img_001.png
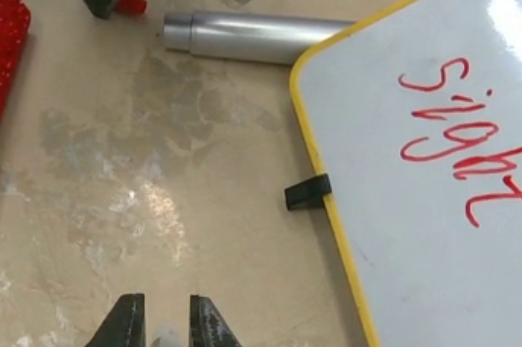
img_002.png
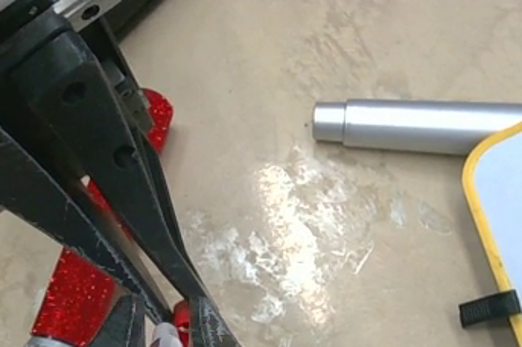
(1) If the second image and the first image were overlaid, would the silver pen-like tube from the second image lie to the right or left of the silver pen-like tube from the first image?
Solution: Right
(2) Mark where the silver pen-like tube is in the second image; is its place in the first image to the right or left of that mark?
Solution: Left
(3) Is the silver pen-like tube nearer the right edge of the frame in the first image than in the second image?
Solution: No
